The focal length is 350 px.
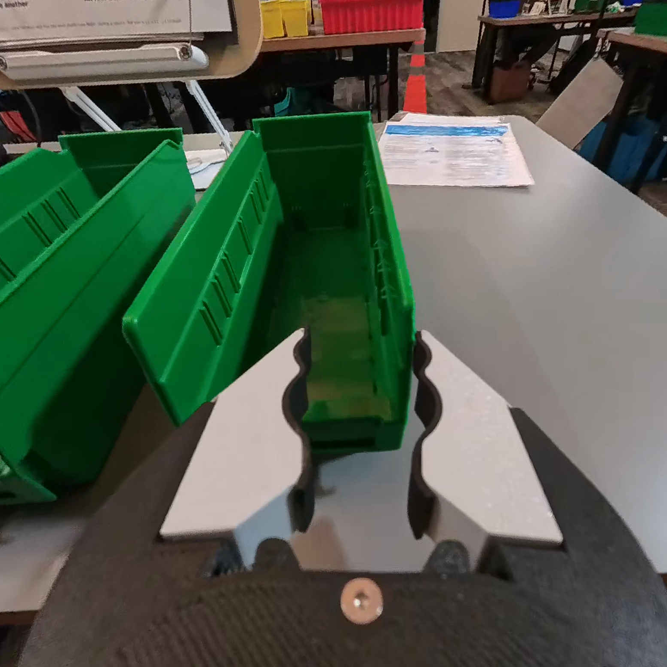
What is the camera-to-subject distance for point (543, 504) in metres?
0.061

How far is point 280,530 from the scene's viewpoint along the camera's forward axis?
6.8 cm

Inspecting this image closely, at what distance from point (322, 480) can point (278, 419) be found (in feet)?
0.366

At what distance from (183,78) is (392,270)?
1.343 feet

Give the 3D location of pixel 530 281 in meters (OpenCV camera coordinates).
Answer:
(0.173, -0.043, 0.290)

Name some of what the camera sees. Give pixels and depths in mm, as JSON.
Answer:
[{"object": "printed paper", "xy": [451, 155], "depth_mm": 529}]

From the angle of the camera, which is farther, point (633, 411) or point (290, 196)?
point (290, 196)

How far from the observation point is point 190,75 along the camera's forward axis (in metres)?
0.419

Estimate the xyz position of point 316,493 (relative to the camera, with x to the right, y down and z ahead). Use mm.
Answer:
(-8, 85, 177)

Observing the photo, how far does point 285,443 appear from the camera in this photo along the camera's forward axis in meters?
0.080

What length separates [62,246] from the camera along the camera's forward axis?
0.185 metres

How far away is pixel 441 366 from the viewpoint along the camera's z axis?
0.104 metres

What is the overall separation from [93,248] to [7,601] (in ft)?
0.566

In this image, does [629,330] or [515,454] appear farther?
[629,330]

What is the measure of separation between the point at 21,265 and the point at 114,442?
152 millimetres

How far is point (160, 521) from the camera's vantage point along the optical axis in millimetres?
65

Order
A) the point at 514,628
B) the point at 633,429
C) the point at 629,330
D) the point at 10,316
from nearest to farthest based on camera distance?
the point at 514,628 → the point at 10,316 → the point at 633,429 → the point at 629,330

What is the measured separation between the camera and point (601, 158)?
1997mm
